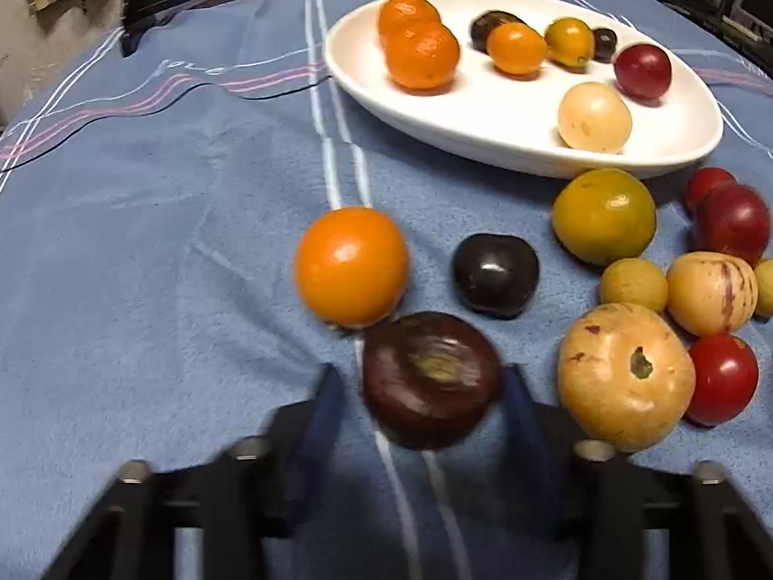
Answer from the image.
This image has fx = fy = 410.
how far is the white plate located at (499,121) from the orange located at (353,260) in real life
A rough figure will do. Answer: Approximately 5 in.
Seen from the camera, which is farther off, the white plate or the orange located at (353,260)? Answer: Probably the white plate.
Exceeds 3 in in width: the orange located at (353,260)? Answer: no
